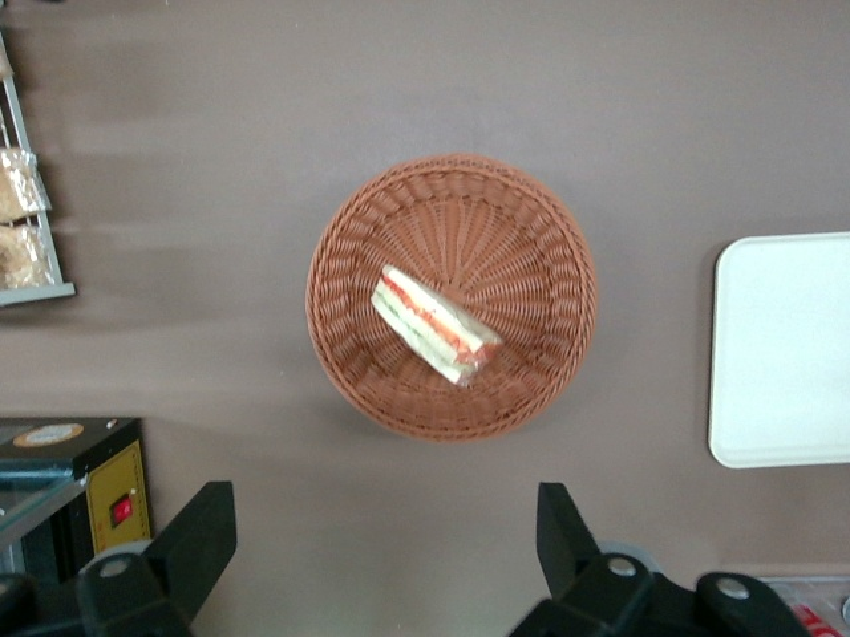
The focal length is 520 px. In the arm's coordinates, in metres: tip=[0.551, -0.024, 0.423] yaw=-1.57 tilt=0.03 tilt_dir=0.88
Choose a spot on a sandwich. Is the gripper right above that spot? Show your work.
Sandwich: pixel (434, 325)
Where the gripper would land: (421, 330)
Offset right in the picture ≈ 0.013 m
Offset up in the picture ≈ 0.005 m
Picture right, in the arm's axes = (cos(yaw), sin(yaw)) = (cos(-1.57), sin(-1.57)) = (0.001, -1.000)
Picture up, in the arm's axes = (-sin(yaw), cos(yaw)) = (1.000, 0.001)
Move = offset right * picture right + offset up * picture up = 0.013 * (0.001, -1.000) + 0.005 * (1.000, 0.001) = (0.005, -0.013) m
Target = tip + move = (0.551, -0.024) + (0.005, -0.013) = (0.556, -0.037) m
Distance to move = sqrt(0.005^2 + (-0.013)^2) = 0.014 m
Lined up (within 0.02 m)? 0.014 < 0.02, so yes
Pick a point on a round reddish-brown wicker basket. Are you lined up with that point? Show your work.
Round reddish-brown wicker basket: pixel (533, 224)
Where the gripper would land: (421, 330)
Offset right in the picture ≈ 0.114 m
Offset up in the picture ≈ 0.099 m
Picture right, in the arm's axes = (cos(yaw), sin(yaw)) = (cos(-1.57), sin(-1.57)) = (0.001, -1.000)
Picture up, in the arm's axes = (-sin(yaw), cos(yaw)) = (1.000, 0.001)
Move = offset right * picture right + offset up * picture up = 0.114 * (0.001, -1.000) + 0.099 * (1.000, 0.001) = (0.099, -0.114) m
Target = tip + move = (0.551, -0.024) + (0.099, -0.114) = (0.650, -0.138) m
Distance to move = sqrt(0.099^2 + (-0.114)^2) = 0.151 m
Lined up (within 0.02 m)? 0.151 >= 0.02, so no
